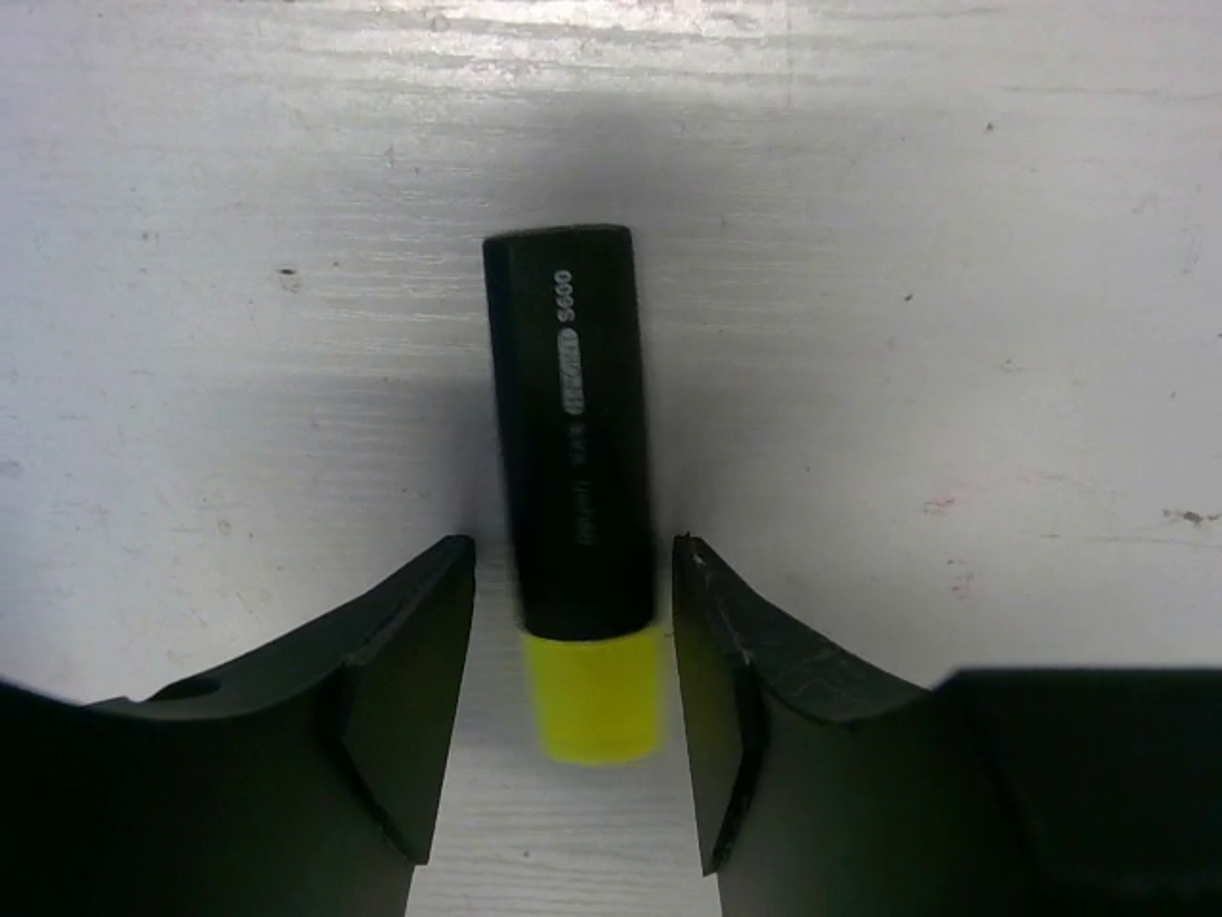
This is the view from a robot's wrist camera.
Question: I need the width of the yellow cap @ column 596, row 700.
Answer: 2.5 centimeters

